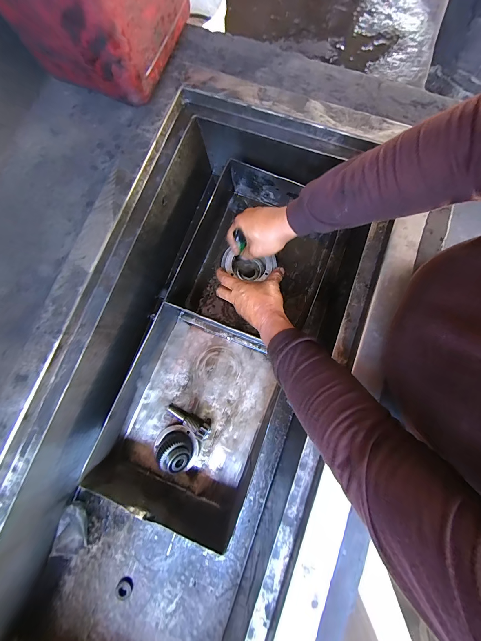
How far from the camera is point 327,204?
0.36 meters

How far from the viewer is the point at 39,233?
462mm

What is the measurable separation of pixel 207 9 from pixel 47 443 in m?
0.96

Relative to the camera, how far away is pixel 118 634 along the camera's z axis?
573 millimetres

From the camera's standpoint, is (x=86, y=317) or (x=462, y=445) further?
(x=86, y=317)

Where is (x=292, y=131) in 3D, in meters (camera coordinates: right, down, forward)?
(0.097, -0.352, 0.463)

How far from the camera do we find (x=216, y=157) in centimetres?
59.0

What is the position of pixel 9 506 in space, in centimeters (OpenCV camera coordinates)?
(-34.2, 27.2, 45.2)

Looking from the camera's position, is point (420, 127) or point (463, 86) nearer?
point (420, 127)

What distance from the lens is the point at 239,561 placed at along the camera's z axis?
22.09 inches

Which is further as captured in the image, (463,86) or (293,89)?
(463,86)

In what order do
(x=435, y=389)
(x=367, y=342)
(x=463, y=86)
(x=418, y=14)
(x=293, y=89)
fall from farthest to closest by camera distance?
(x=463, y=86), (x=418, y=14), (x=293, y=89), (x=367, y=342), (x=435, y=389)

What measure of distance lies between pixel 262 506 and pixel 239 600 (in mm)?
161

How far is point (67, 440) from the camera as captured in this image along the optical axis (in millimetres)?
538

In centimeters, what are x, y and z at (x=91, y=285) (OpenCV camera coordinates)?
(-24.9, -6.4, 46.9)

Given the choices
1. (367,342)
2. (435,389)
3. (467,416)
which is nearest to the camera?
(467,416)

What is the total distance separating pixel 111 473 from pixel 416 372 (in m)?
0.58

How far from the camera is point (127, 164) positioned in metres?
0.46

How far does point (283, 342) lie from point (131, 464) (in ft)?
1.44

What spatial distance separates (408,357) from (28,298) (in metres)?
0.55

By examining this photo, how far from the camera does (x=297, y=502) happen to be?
1.359 feet

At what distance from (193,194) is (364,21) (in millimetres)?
577

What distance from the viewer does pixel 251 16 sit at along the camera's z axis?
0.61 m
